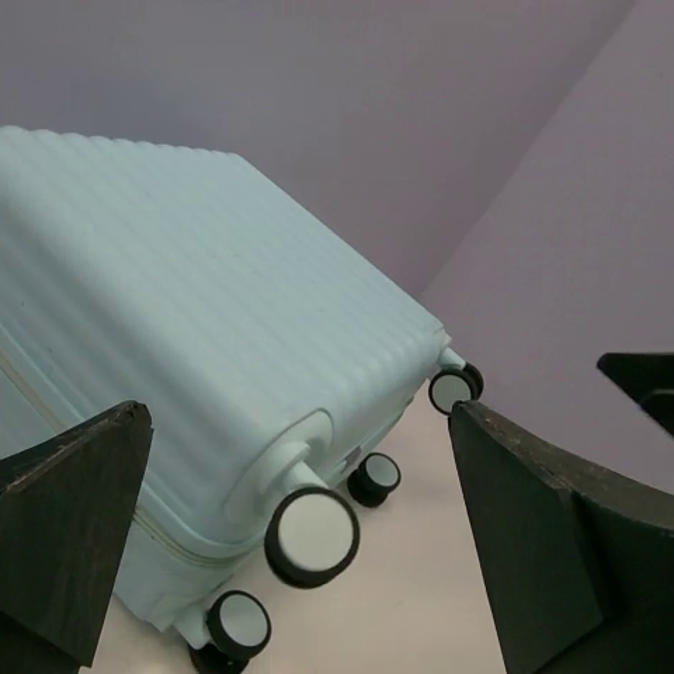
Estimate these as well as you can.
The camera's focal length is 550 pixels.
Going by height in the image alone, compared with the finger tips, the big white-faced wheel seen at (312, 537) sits lower.
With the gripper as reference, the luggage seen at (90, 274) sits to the left.
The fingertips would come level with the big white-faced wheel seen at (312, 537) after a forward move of 3.5 cm.
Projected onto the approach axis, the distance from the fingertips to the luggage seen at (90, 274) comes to 20.1 cm.
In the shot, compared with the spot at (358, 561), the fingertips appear higher.
